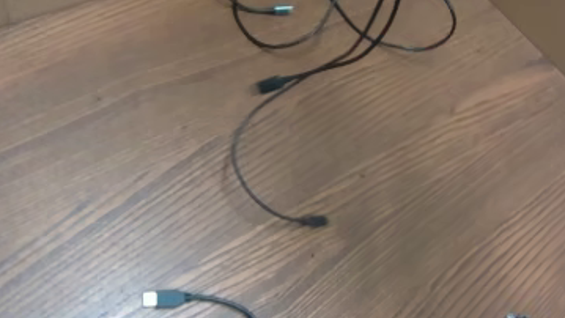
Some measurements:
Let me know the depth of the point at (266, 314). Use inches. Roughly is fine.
21in
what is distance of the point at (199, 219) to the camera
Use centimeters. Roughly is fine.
56cm
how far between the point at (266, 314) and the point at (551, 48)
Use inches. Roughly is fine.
27in
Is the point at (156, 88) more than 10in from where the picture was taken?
yes
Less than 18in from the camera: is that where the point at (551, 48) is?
no
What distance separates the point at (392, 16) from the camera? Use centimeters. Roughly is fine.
84cm
